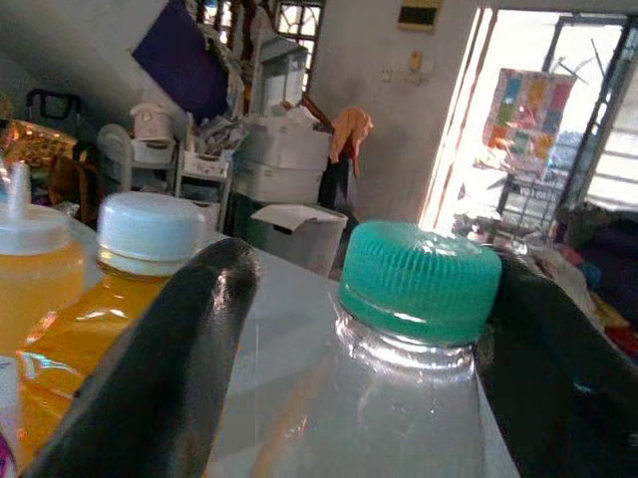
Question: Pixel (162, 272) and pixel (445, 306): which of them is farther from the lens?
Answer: pixel (162, 272)

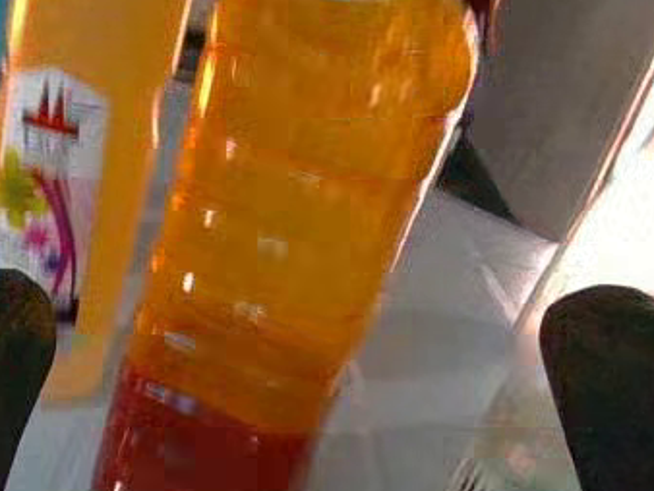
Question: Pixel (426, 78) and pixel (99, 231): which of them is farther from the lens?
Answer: pixel (99, 231)

